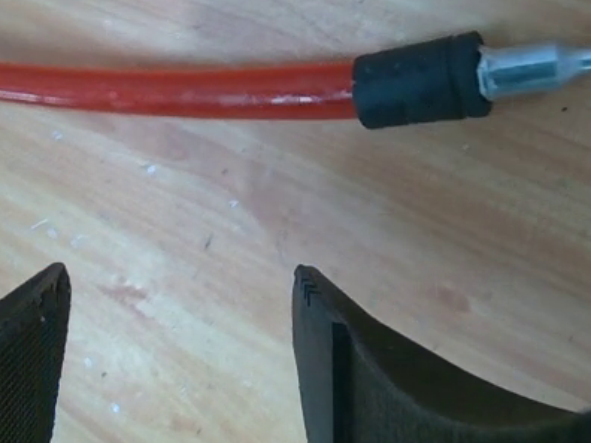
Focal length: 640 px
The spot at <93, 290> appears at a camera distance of 22.8 centimeters.
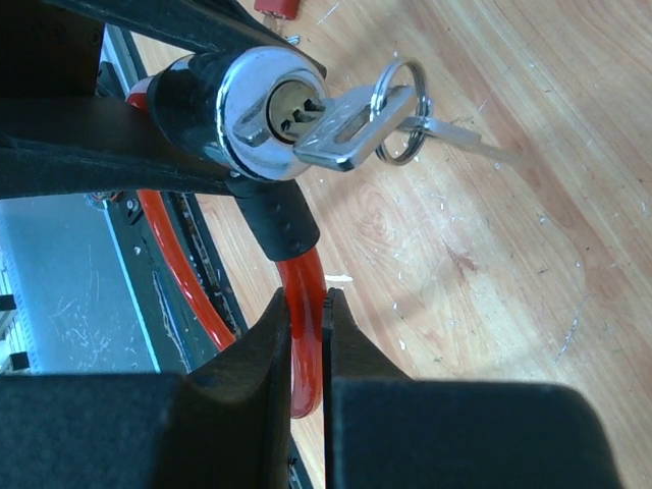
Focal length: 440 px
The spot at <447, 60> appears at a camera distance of 26.8 centimeters.
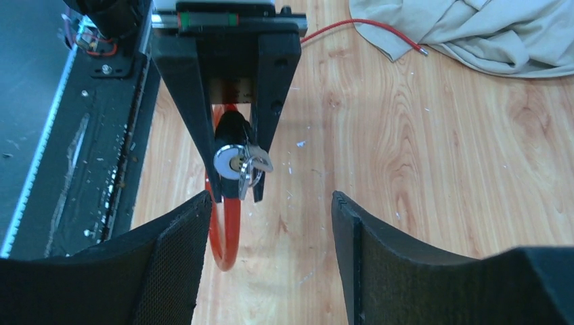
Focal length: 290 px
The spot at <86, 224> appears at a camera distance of 39.2 centimeters.
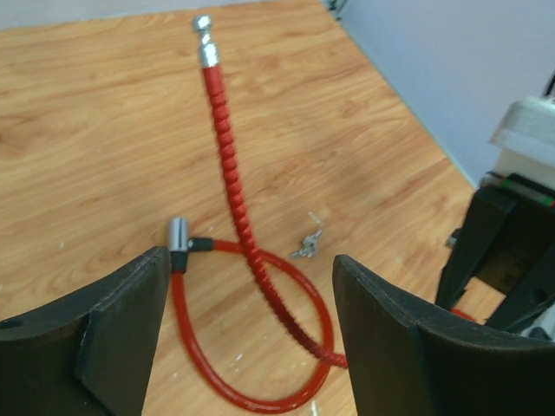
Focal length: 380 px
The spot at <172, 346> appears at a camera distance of 37.4 centimeters.
